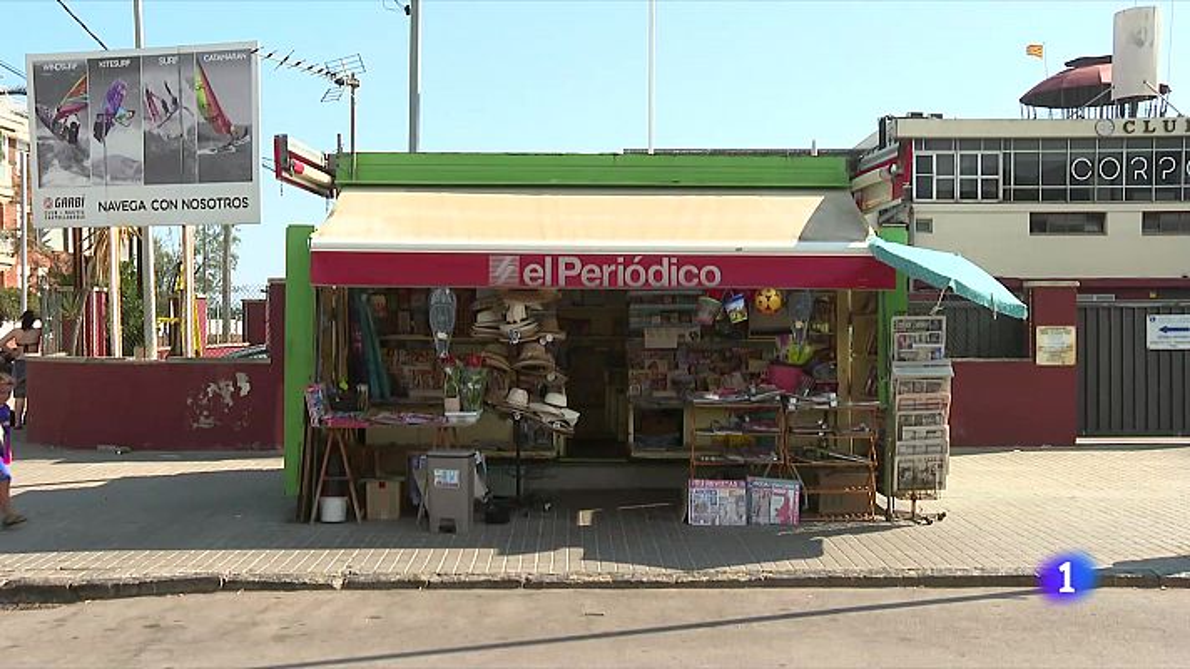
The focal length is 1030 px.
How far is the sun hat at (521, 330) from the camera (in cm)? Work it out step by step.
Edge pixels: (501, 333), (538, 327)
Real size ≈ 35.7 cm
Size in the image = √((538 - 501)² + (333 - 327)²) = 37 px
Distance = focal length · real size / size in the image = 1030 · 35.7 / 37 = 993.8 cm
